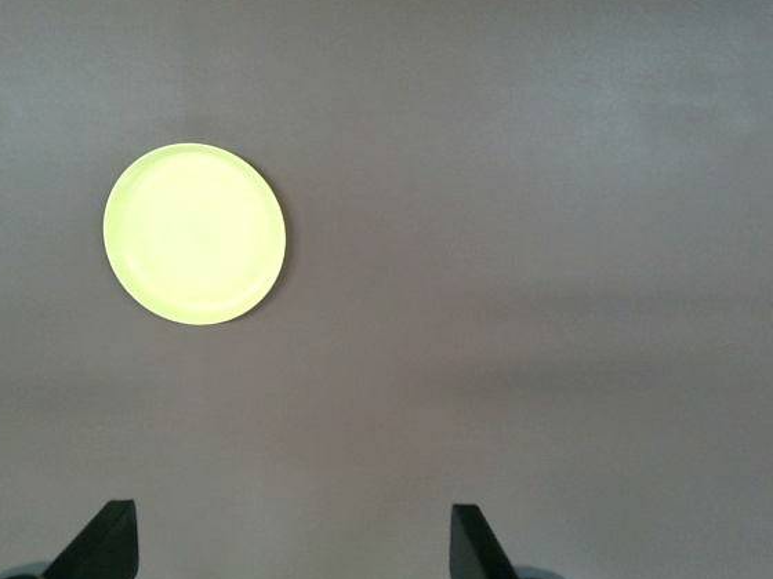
1. Ignore everything else; how wide is the yellow plate (inches)?
7.3 inches
2. Guess how far the yellow plate is from the lens. Use inches.
22.0 inches
